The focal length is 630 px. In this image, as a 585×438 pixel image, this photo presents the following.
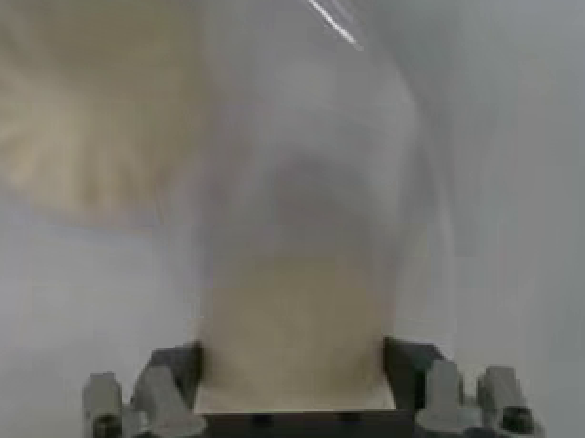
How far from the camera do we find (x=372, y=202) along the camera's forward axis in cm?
25.9

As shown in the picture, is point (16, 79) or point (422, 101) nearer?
point (16, 79)

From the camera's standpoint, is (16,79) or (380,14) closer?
(16,79)

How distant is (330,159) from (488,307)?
10.5cm

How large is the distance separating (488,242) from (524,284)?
0.029m

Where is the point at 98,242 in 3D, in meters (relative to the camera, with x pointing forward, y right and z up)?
(0.229, -0.072, -0.009)

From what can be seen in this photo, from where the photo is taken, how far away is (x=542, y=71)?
287 mm

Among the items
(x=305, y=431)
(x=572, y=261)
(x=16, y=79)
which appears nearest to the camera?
(x=305, y=431)

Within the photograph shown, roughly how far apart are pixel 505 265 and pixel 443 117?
2.93 inches

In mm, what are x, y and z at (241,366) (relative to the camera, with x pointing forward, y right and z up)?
(233, -19, -55)

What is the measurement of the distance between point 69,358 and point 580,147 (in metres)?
0.243

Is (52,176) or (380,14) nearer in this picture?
(52,176)

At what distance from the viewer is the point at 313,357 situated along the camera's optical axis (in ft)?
0.765

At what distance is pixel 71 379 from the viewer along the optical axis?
0.755 ft

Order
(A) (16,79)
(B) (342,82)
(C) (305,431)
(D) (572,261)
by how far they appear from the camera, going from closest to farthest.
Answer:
(C) (305,431) < (A) (16,79) < (B) (342,82) < (D) (572,261)

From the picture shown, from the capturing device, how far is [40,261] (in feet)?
0.734

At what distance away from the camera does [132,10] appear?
0.214 m

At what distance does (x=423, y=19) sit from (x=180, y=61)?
0.109 meters

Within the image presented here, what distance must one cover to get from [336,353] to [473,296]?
0.083 metres

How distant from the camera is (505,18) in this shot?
28.0 centimetres

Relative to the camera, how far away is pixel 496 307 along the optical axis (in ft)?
0.945

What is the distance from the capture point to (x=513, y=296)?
11.45 inches

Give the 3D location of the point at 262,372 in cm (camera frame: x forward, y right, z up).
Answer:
(23.2, -1.1, -5.7)
